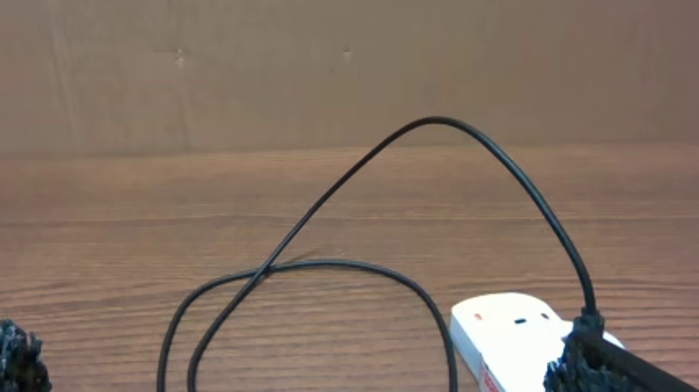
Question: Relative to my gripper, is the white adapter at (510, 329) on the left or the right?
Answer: Right, that's it.

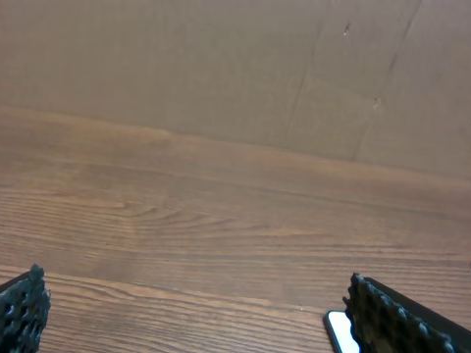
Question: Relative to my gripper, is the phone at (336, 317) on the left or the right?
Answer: Right, that's it.

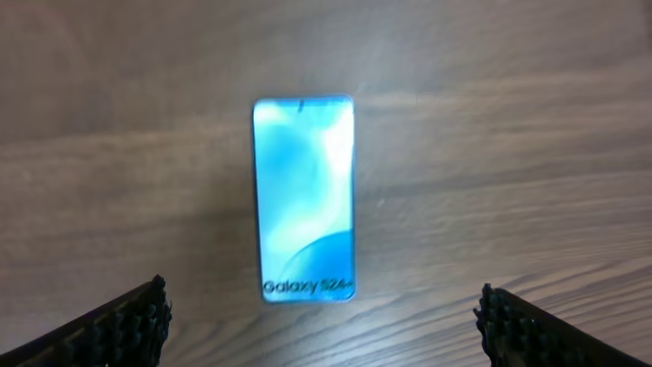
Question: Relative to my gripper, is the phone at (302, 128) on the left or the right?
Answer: Left, that's it.

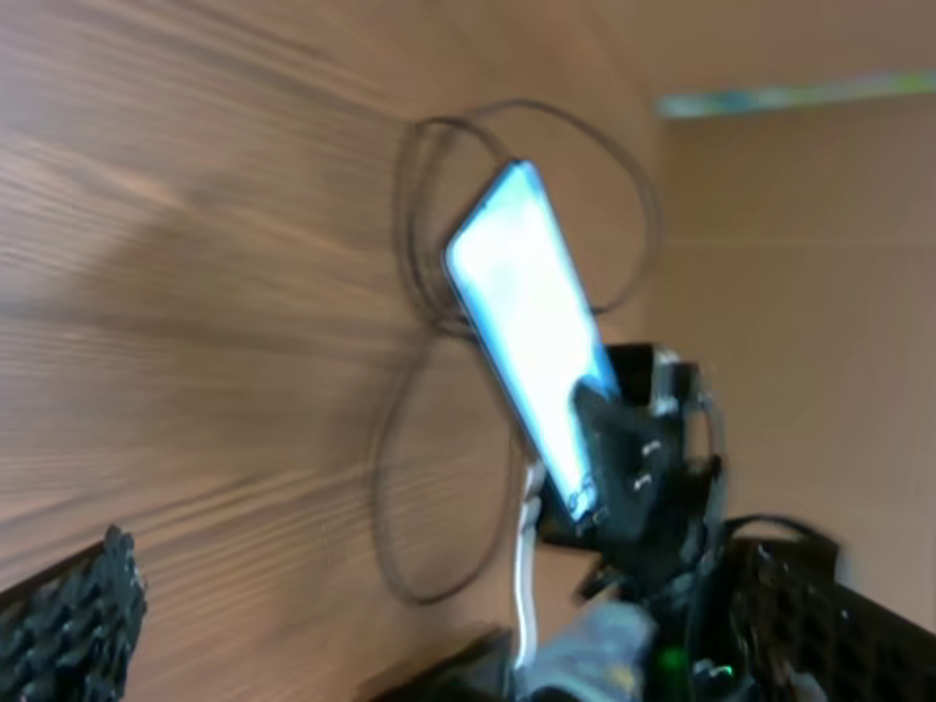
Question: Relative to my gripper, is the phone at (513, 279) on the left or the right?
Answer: Right, that's it.

